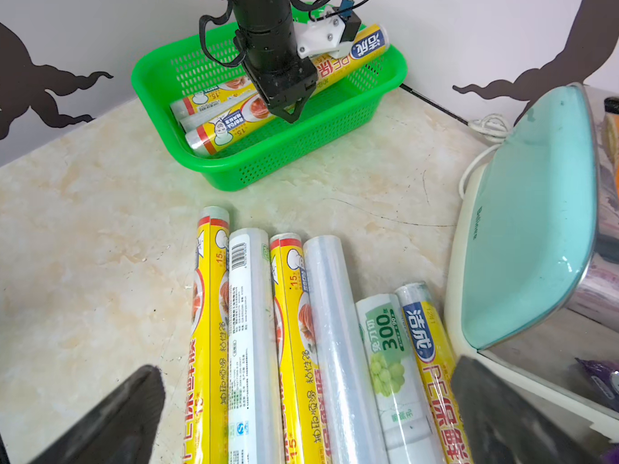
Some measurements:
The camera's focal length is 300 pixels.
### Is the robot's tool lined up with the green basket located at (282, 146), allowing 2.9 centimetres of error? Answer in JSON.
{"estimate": false}

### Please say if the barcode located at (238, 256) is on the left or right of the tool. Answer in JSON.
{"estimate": "left"}

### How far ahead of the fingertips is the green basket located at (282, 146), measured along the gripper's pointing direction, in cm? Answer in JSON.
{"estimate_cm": 34.1}

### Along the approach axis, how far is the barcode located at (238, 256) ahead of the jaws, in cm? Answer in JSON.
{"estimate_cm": 22.0}

